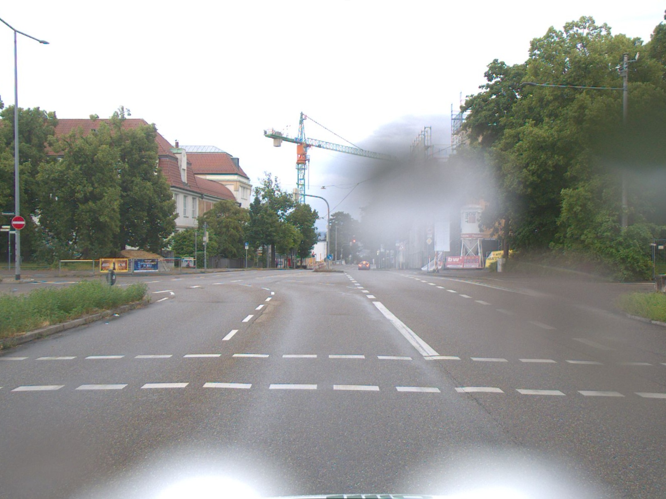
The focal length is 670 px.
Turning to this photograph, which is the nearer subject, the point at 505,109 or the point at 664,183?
the point at 664,183

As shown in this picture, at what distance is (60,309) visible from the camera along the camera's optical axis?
14.2 metres

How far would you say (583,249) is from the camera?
113 feet

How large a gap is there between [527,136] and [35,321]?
101 feet

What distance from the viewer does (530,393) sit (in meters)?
7.32

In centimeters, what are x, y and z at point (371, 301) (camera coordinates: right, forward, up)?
(118, 2046, -152)

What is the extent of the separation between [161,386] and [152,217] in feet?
183

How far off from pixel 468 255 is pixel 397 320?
189 feet

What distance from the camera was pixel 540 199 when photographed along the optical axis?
127 ft

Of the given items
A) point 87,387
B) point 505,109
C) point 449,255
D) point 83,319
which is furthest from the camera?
point 449,255

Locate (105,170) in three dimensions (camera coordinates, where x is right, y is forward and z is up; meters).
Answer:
(-17.24, 51.17, 5.68)

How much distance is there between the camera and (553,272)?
129 feet

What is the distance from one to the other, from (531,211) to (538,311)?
82.4ft

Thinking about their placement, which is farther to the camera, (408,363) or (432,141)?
(432,141)

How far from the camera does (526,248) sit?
51.8 m

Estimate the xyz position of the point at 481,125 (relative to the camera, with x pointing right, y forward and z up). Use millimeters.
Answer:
(10049, 45094, 7989)

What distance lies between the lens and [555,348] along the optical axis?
11042 mm

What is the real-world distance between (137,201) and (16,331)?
47949 millimetres

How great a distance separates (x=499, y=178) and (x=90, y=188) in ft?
95.6

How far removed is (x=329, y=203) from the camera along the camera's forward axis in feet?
178

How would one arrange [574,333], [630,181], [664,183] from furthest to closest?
[664,183] > [630,181] > [574,333]

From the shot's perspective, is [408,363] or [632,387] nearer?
[632,387]

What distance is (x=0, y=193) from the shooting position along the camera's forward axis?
49226 millimetres
